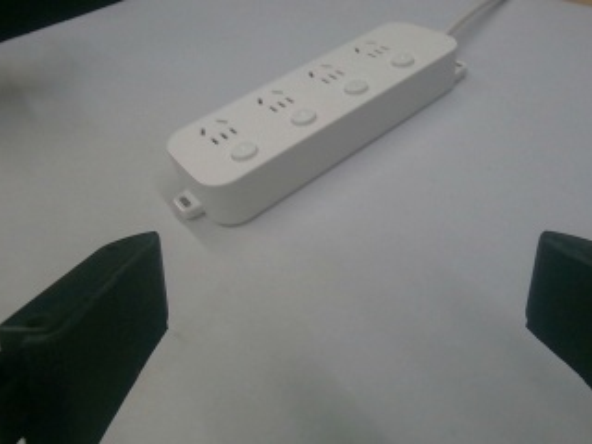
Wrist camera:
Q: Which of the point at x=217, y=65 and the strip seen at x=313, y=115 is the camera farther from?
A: The point at x=217, y=65.
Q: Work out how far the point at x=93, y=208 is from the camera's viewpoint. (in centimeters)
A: 25.6 centimeters.
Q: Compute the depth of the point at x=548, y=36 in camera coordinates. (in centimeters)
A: 32.0 centimeters.
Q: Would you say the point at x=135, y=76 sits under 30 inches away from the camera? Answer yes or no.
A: Yes.
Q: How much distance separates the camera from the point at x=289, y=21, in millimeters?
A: 412 millimeters.
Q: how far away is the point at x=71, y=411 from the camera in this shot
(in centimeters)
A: 6.0 centimeters.
